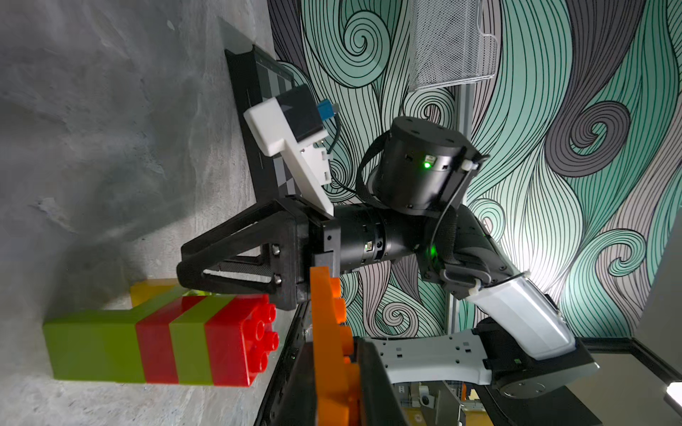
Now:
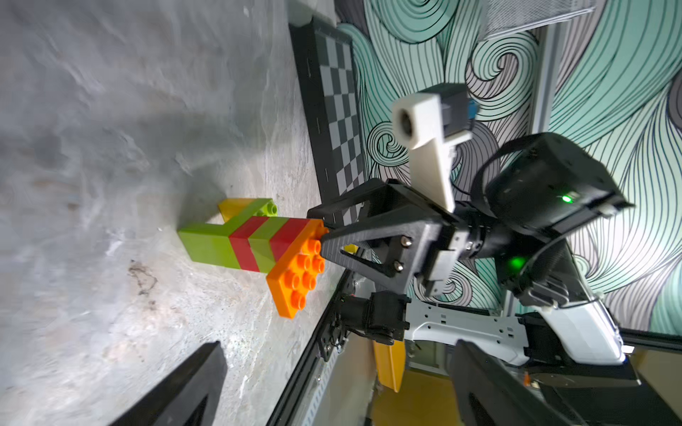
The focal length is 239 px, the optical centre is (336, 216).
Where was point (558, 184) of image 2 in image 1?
moved
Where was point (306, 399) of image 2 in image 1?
out of view
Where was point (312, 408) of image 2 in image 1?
out of view
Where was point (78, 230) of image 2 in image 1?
out of view
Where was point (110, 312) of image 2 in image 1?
out of view
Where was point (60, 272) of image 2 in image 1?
out of view
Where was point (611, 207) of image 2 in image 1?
moved
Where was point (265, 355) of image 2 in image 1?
out of view
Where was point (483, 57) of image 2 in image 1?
[413, 105]
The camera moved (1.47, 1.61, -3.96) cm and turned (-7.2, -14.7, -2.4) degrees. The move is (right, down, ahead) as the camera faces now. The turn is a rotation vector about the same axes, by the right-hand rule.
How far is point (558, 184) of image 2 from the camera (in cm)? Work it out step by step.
Same point in image 1: it moved, so can't triangulate
Depth ≈ 18.0 cm
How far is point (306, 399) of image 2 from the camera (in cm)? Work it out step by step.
Same point in image 1: out of view, so can't triangulate
Depth ≈ 39.8 cm
